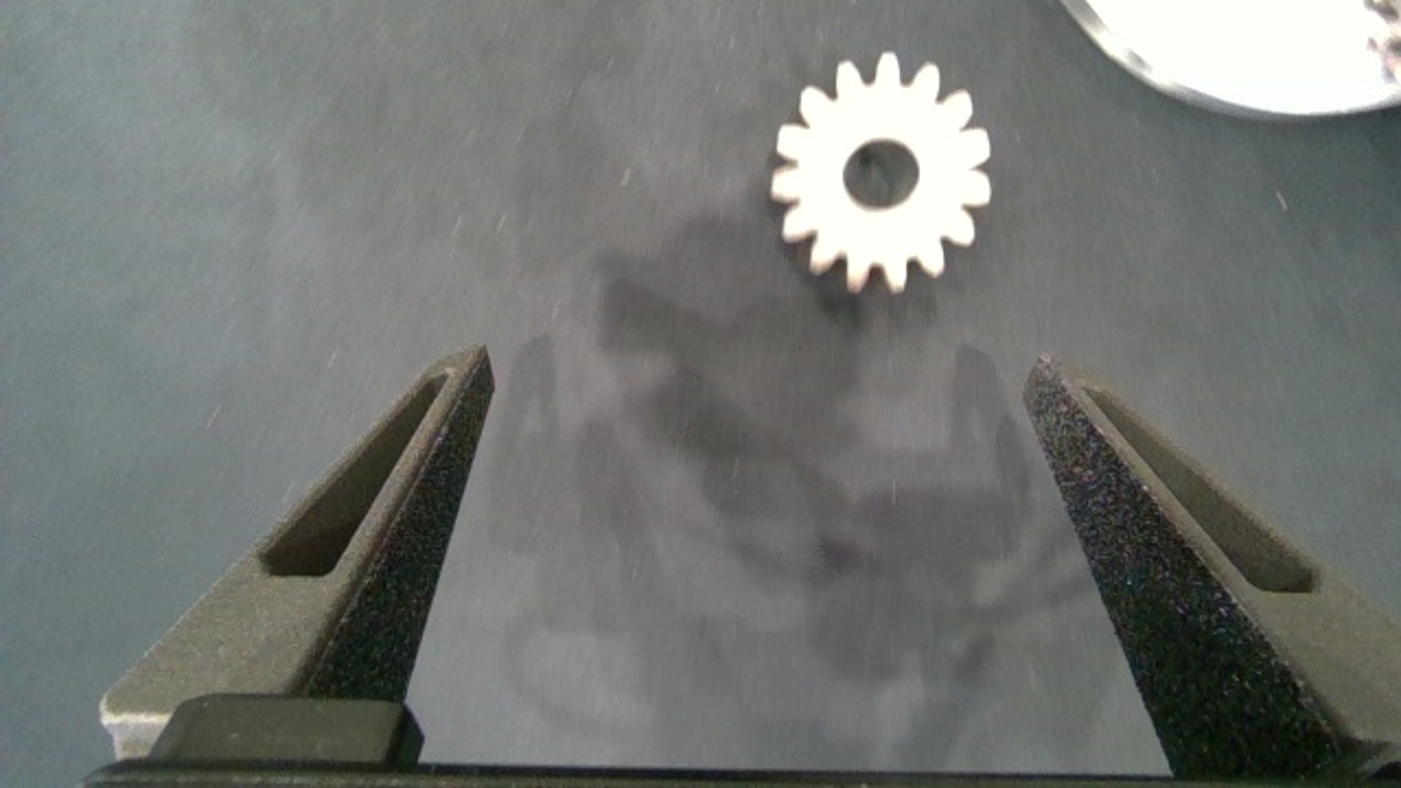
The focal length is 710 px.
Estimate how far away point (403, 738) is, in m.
0.063
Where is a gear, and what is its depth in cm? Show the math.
Position in the image: (887, 110)
Edges: (776, 172), (981, 172)
Size in pixels = 981 - 776 = 205 px
Physical size ≈ 4.0 cm
Depth = focal length × physical size / size in pixels = 710 × 4.0 / 205 = 13.9 cm
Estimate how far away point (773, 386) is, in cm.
16.7
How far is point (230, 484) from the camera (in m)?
0.170
